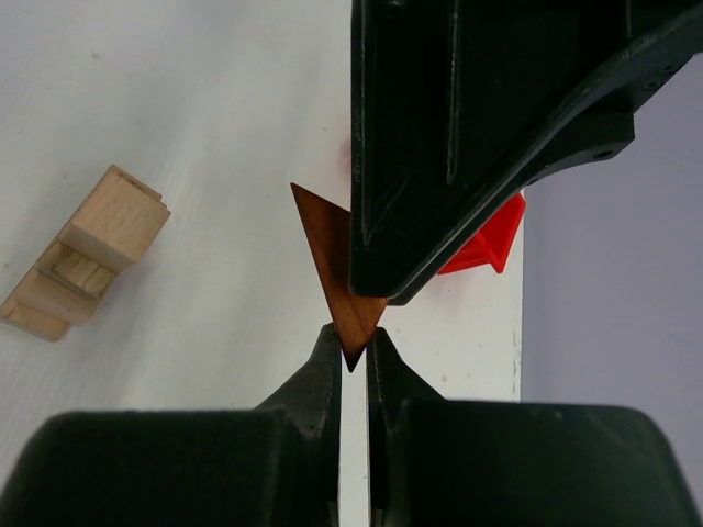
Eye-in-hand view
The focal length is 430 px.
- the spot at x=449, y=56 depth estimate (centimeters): 10.4
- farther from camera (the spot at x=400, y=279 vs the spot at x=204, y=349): spot at x=204, y=349
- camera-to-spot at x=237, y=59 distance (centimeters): 35.7
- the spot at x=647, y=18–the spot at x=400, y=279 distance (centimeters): 8.1
